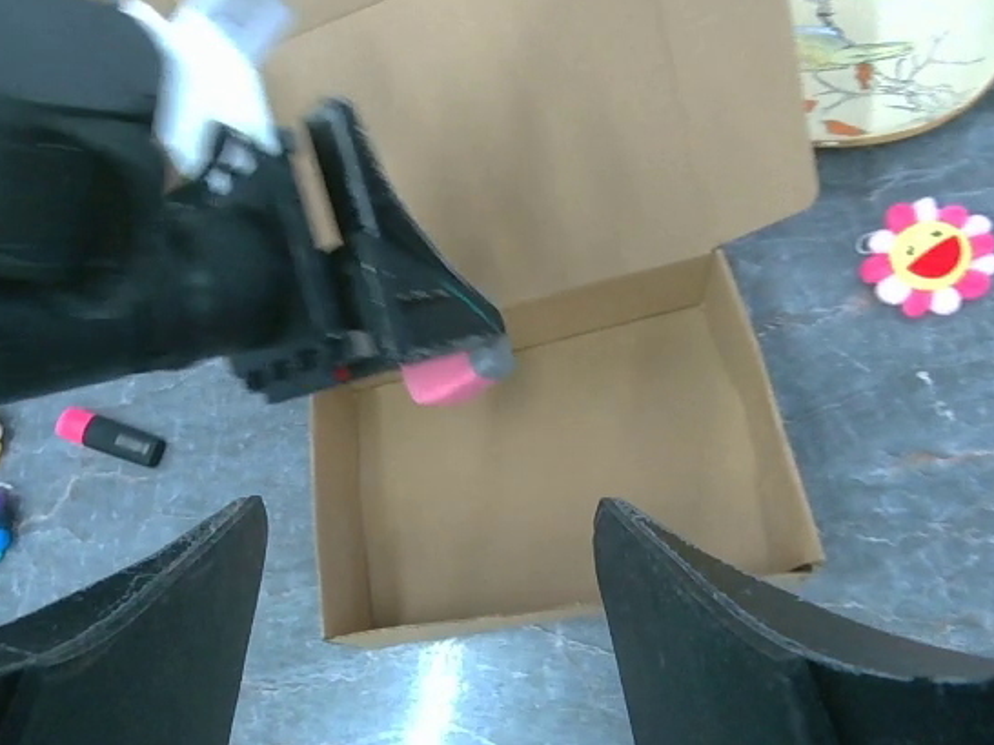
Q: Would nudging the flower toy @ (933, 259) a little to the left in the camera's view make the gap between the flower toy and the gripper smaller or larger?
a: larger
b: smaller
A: b
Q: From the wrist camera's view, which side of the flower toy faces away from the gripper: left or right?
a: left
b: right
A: b
